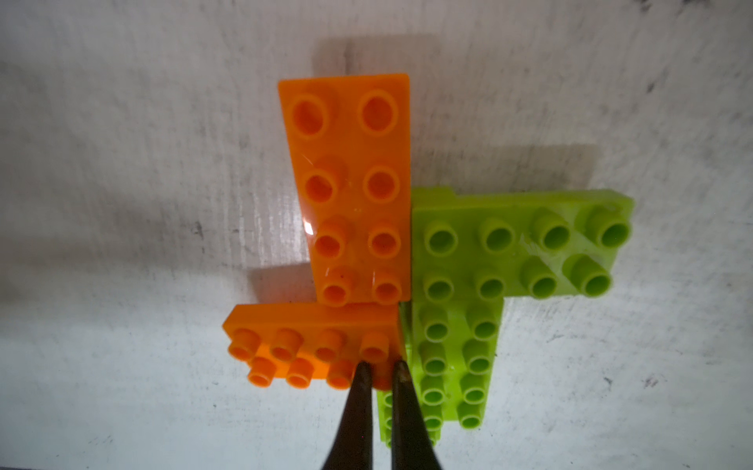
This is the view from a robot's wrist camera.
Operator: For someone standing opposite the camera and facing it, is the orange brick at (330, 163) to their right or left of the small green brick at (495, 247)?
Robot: right
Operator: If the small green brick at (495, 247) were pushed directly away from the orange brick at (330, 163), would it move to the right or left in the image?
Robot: right
